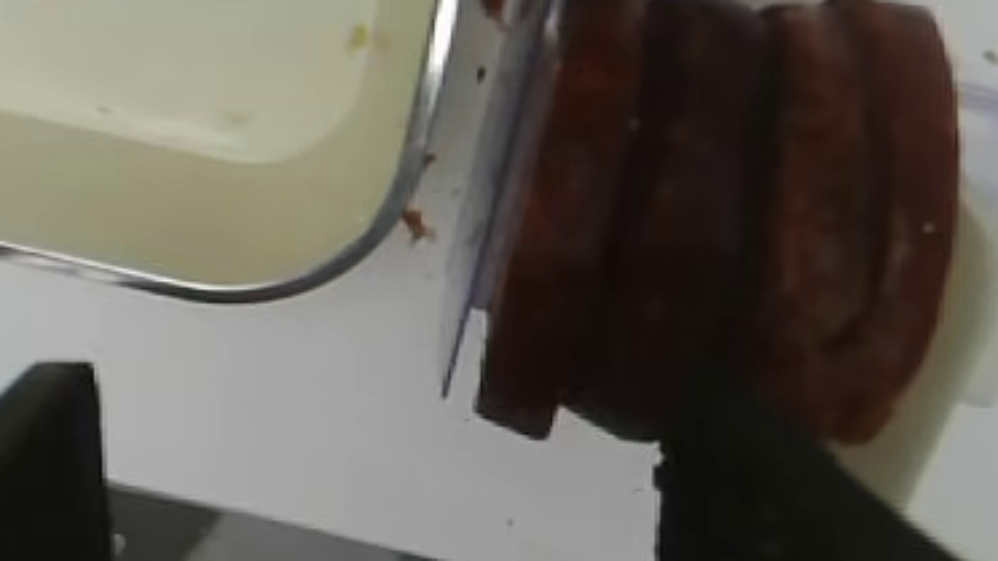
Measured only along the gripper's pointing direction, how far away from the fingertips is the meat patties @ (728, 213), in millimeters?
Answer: Approximately 27 millimeters
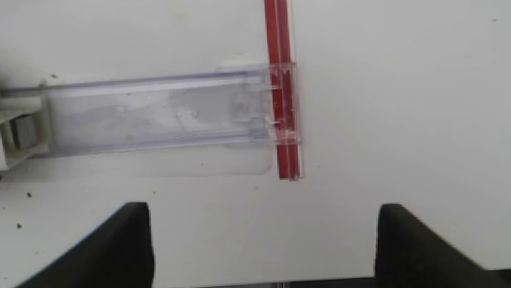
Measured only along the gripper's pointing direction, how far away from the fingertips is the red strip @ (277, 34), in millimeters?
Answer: Approximately 107 millimeters
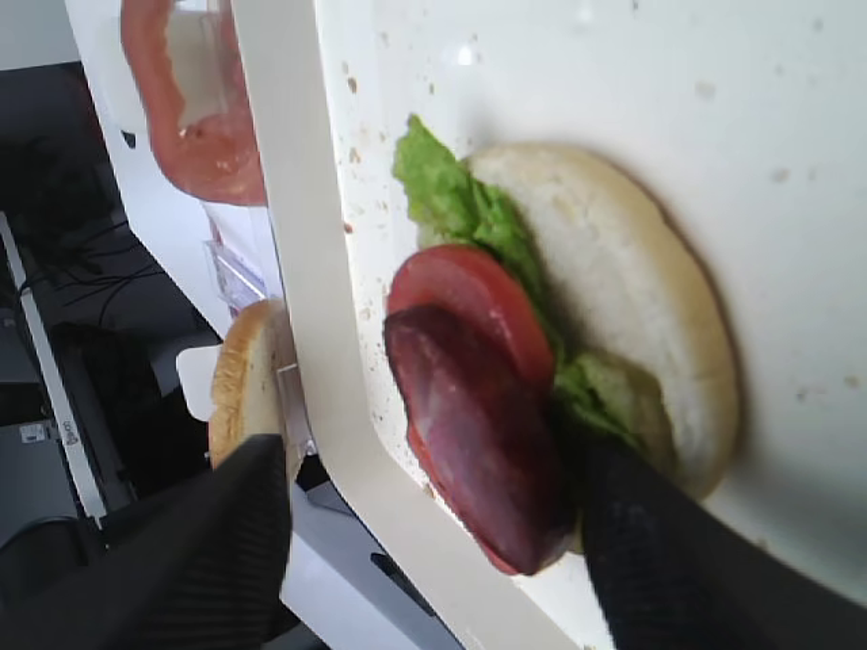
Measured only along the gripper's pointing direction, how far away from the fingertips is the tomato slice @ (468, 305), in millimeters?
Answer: Approximately 20 millimeters
